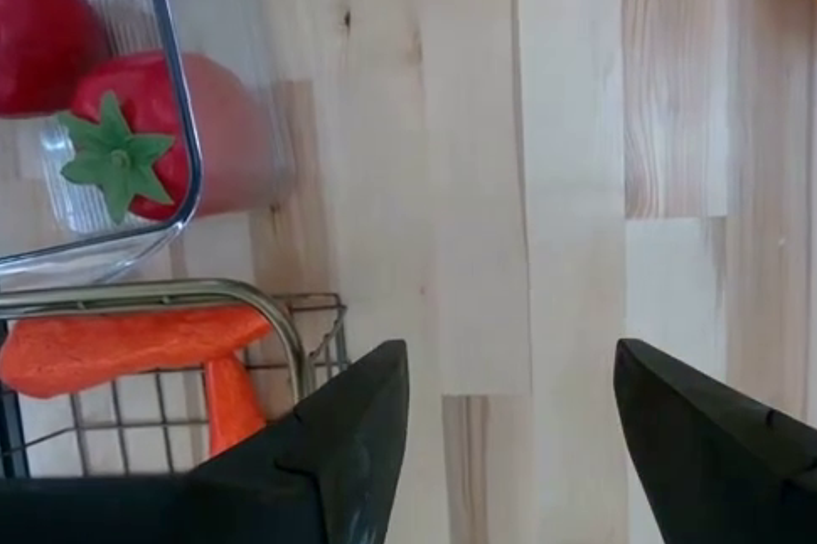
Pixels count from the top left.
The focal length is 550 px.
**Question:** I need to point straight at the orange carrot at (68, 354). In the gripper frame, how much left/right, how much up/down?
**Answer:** left: 19.0 centimetres / down: 6.3 centimetres

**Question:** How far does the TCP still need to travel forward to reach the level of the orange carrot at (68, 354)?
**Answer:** 12.0 centimetres

